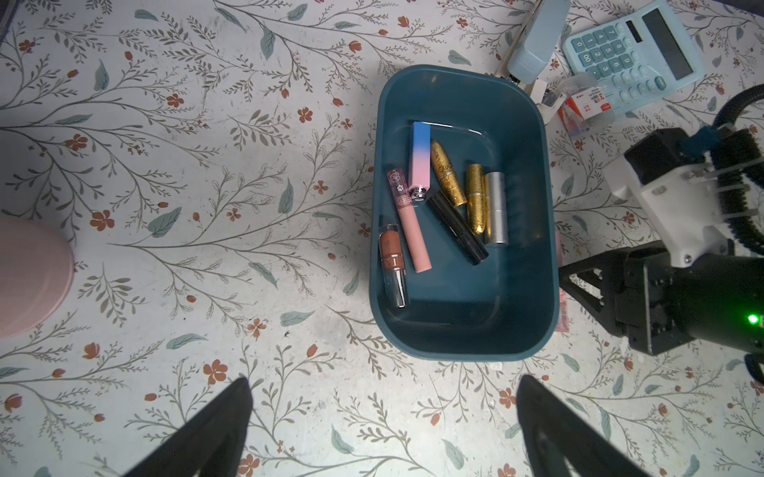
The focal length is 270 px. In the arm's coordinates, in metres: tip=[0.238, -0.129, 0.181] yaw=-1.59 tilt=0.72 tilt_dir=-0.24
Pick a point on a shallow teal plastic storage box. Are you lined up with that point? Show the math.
Shallow teal plastic storage box: pixel (481, 313)
Going straight down, the gripper lands at: (348, 335)
Gap right in the image ≈ 0.138 m
Gap up in the image ≈ 0.019 m
Image right, in the arm's axes = (cos(yaw), sin(yaw)) = (cos(-1.59), sin(-1.59)) = (-0.019, -1.000)
Image up, in the arm's axes = (-sin(yaw), cos(yaw)) = (1.000, -0.019)
Move = gap right × image right + gap up × image up = 0.138 × (-0.019, -1.000) + 0.019 × (1.000, -0.019) = (0.016, -0.138) m
Target = tip + move = (0.238, -0.129) + (0.016, -0.138) = (0.254, -0.267) m
Distance to move = √(0.016² + (-0.138)²) = 0.139 m
Lined up (within 0.02 m)? 0.139 ≥ 0.02, so no
